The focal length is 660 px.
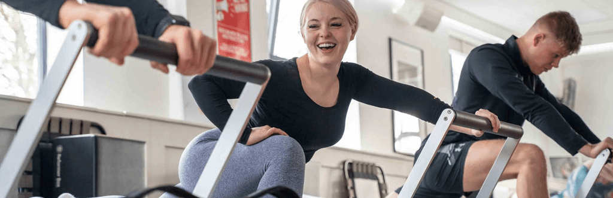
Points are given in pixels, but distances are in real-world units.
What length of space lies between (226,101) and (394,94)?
21.5 inches

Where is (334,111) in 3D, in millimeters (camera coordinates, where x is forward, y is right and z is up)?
(1819, 77, -35)

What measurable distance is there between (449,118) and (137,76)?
3202mm

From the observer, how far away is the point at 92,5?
0.83 metres

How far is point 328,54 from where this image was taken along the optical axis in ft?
6.16

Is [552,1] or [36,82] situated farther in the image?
[552,1]

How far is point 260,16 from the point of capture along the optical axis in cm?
536

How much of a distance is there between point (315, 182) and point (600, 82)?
20.6 ft

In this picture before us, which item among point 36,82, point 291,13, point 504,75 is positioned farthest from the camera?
point 291,13

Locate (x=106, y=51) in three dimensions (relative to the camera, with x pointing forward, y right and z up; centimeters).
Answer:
(75, -23, 5)

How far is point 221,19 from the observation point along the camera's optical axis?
488 cm

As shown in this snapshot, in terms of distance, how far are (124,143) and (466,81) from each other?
1.76 metres

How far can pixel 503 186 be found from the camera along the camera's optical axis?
8672mm

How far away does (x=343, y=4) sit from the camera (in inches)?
76.7

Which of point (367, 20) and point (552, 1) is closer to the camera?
point (367, 20)

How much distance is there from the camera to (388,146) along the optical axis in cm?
674

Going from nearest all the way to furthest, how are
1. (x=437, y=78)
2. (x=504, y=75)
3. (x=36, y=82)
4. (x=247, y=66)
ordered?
(x=247, y=66) → (x=504, y=75) → (x=36, y=82) → (x=437, y=78)

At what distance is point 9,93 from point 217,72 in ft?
10.9

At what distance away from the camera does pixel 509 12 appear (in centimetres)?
831

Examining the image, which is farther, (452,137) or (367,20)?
(367,20)

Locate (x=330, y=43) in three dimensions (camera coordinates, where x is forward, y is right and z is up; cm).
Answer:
(190, 7, 16)

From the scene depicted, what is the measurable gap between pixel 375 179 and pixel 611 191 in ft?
11.5

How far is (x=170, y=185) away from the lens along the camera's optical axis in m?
0.77
